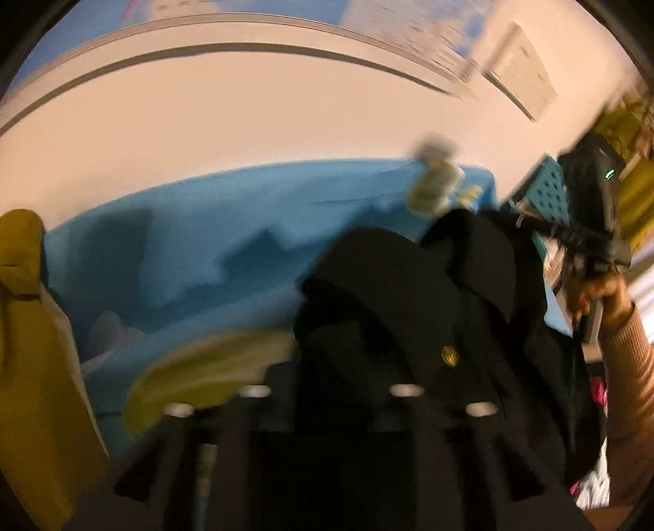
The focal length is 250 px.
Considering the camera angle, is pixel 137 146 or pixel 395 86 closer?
pixel 137 146

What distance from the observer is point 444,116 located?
0.184m

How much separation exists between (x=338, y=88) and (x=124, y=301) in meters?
0.215

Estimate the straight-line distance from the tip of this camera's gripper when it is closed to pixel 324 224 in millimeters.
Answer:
131

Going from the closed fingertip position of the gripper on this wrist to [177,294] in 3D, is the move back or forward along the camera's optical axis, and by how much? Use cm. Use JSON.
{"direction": "forward", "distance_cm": 4.4}

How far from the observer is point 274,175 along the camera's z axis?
0.169 meters

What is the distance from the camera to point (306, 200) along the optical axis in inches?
7.90

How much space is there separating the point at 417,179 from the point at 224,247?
223mm

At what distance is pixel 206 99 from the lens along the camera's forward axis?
0.308 feet

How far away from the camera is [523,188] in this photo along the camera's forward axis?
0.559m

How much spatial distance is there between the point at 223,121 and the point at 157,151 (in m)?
0.041

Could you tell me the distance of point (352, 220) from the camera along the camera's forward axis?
0.245m

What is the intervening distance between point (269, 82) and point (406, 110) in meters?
0.118

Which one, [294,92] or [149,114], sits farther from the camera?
[294,92]

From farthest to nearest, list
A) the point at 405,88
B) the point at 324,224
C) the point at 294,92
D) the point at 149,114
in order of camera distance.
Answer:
1. the point at 324,224
2. the point at 405,88
3. the point at 294,92
4. the point at 149,114

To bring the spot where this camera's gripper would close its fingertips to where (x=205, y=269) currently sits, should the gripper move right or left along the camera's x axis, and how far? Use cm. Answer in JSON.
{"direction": "left", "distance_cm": 9.5}

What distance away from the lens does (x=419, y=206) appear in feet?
0.975

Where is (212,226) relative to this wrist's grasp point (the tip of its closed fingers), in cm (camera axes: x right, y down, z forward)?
(-8.4, -7.7, 3.6)

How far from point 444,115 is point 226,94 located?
19.8 cm

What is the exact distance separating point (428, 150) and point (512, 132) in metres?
0.200

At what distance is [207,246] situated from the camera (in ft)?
0.566

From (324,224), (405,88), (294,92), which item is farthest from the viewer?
(324,224)

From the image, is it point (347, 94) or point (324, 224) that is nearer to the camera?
point (347, 94)

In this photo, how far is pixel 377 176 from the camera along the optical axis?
0.226 m

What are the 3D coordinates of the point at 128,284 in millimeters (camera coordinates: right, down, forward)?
(-148, 1, 145)

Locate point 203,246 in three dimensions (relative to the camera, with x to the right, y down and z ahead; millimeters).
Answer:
(-92, -27, 171)

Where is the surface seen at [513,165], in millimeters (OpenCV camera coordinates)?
(388, -246, 378)
